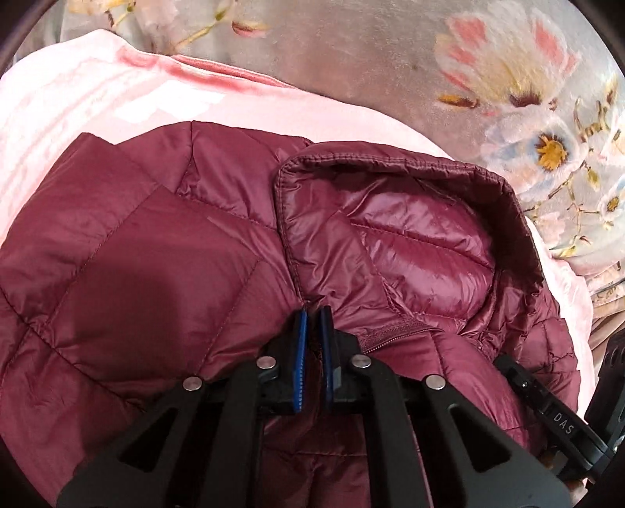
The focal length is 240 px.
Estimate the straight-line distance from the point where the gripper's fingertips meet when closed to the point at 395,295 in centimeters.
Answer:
4.9

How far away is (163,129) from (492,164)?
1.331 ft

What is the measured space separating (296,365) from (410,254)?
103 mm

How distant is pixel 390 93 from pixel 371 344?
265mm

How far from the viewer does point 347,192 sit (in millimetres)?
141

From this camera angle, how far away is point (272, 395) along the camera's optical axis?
0.06 metres

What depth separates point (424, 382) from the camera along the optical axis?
0.06m

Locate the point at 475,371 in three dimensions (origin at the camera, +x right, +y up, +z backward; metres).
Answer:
(0.096, -0.069, -0.104)

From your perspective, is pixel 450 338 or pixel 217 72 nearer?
pixel 450 338

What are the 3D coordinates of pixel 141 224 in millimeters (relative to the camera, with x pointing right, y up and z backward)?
(-75, 13, -86)

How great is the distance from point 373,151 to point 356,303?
8.6 cm

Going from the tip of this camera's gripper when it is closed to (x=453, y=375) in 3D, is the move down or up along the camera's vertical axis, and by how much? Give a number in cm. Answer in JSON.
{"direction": "down", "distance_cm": 2.9}

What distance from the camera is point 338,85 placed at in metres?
0.23

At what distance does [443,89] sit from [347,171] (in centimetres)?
19.6

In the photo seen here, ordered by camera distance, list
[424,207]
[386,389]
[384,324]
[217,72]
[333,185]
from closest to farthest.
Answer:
[386,389]
[384,324]
[333,185]
[424,207]
[217,72]

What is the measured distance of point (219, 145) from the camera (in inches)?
4.70

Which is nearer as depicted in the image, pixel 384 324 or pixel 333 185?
pixel 384 324

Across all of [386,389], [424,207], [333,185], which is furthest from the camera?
[424,207]

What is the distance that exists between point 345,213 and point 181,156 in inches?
3.91

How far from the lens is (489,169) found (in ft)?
0.93

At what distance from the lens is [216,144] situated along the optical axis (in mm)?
119

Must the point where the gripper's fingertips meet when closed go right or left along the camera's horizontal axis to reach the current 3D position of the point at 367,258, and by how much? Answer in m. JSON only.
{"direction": "right", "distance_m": 0.030}

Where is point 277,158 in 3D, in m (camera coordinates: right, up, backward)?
(-0.020, 0.054, -0.128)

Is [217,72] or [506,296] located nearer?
[506,296]

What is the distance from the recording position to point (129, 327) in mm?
65

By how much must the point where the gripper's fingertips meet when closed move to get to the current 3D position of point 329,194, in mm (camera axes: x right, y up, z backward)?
(10, 68, -1)

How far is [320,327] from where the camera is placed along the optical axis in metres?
0.10
